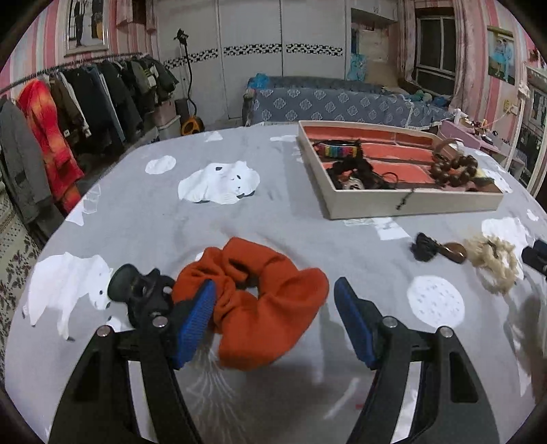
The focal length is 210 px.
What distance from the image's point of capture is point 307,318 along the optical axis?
0.105 meters

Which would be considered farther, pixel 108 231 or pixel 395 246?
pixel 108 231

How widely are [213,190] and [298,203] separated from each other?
10.4 centimetres

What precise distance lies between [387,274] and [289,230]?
0.097 m

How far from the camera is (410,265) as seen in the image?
155 millimetres

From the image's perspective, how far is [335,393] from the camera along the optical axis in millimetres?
90

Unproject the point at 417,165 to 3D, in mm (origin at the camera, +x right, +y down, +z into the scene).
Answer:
(249, -101, 292)

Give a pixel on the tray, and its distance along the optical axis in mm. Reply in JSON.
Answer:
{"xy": [410, 204], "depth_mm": 193}

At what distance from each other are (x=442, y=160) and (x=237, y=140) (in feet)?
1.294

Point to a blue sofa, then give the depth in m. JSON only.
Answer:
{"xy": [325, 102], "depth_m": 1.251}

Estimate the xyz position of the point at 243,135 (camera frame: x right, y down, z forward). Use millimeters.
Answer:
(-60, -175, 385)

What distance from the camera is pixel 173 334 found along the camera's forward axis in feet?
0.213

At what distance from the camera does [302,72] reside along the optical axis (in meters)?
2.642

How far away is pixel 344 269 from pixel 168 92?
253.6 centimetres

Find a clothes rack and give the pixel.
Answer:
[68,113]

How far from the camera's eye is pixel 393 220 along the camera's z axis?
0.657 feet

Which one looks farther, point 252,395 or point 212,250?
point 212,250

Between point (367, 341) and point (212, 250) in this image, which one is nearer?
point (367, 341)

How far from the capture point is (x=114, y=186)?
0.270m

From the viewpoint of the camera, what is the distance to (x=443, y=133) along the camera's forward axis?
4.160ft

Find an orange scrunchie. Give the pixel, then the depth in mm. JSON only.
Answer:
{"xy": [259, 301], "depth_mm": 112}
